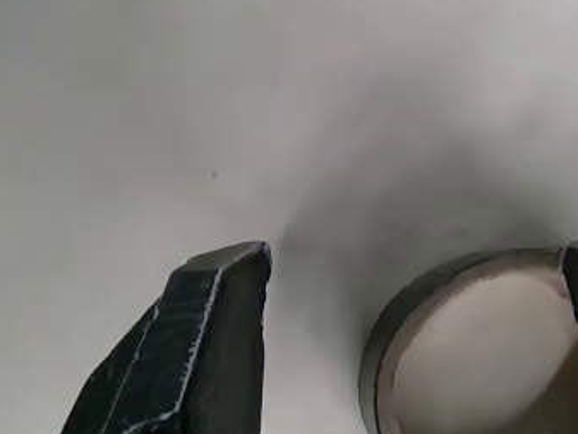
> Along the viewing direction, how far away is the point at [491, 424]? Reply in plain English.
Measured from the camera, the point at [491, 424] is 11.8 centimetres away.
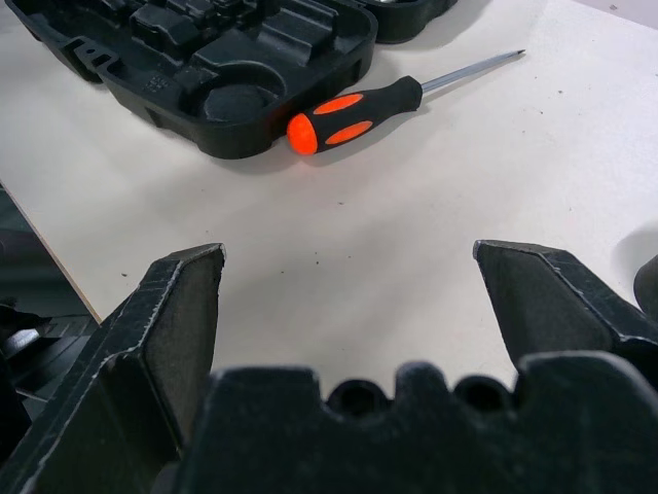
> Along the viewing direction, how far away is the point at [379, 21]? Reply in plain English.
Measured from the camera, the point at [379, 21] is 28.0 centimetres away.
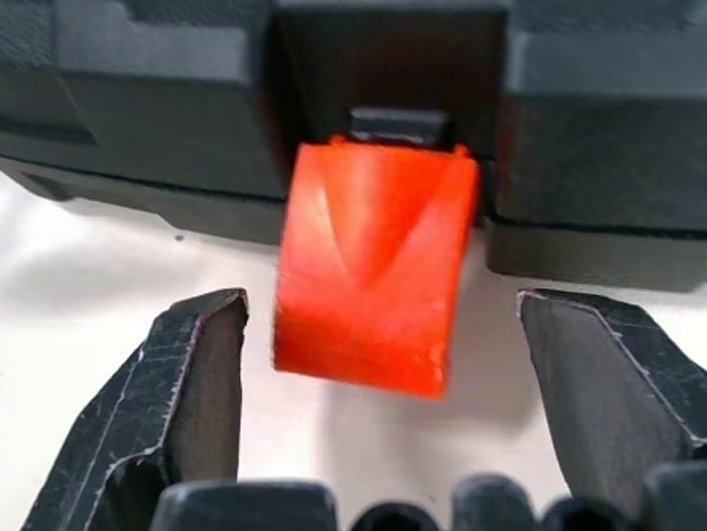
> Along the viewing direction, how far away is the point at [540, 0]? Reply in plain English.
Measured from the camera, the point at [540, 0] is 8.7 centimetres away.
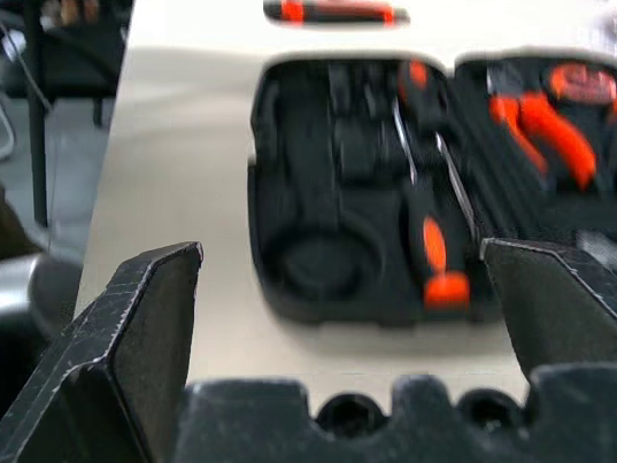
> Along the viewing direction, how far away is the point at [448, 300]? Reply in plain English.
Measured from the camera, the point at [448, 300] is 20.8 centimetres away.
